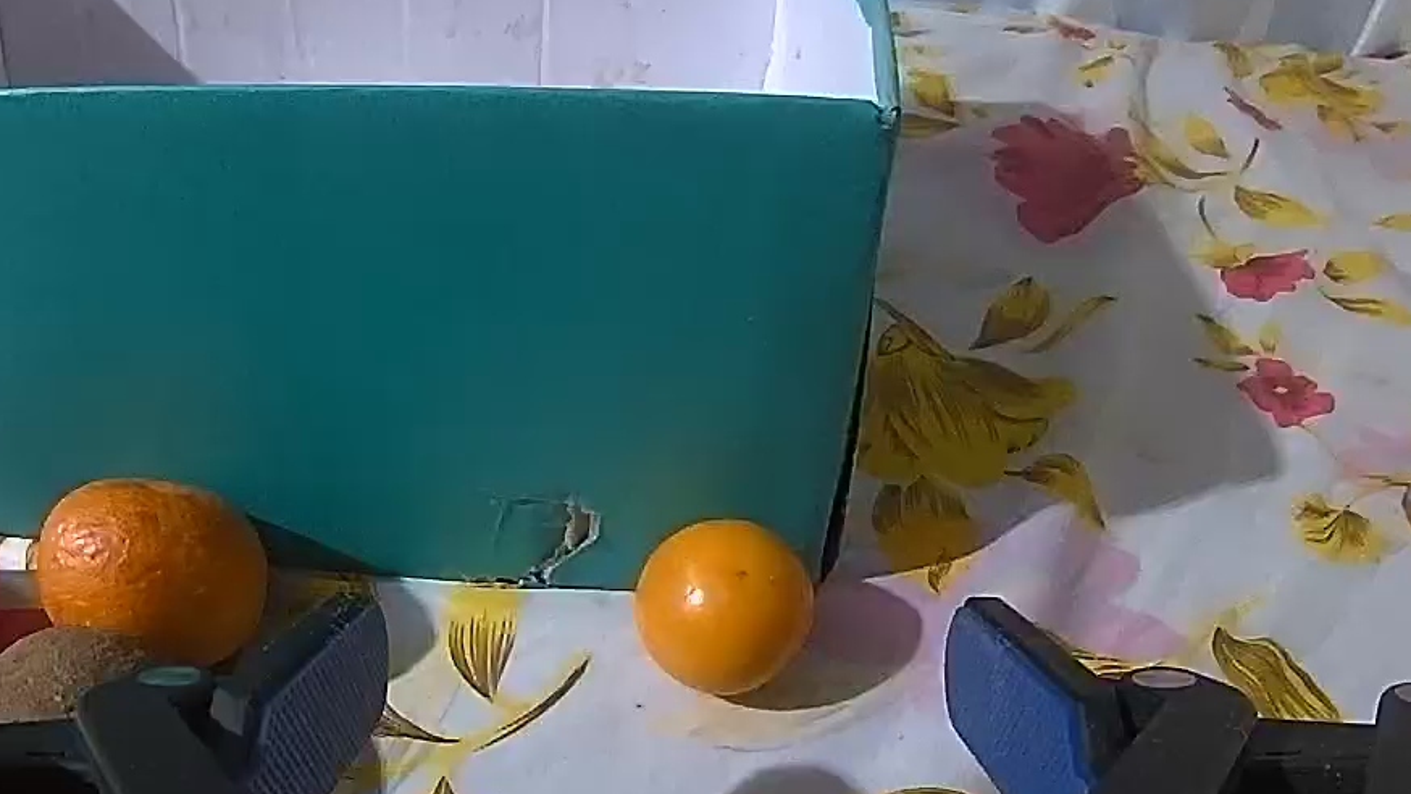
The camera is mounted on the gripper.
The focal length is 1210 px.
Moving the teal box near (244, 291) over to the small orange fruit near (724, 605) requires a horizontal shift in the frame to the right.
For the small orange fruit near (724, 605) to get to the mandarin, it must be dragged across the image to the left.
The mandarin is the target; the vertical direction the teal box near (244, 291) needs to travel in the image is down.
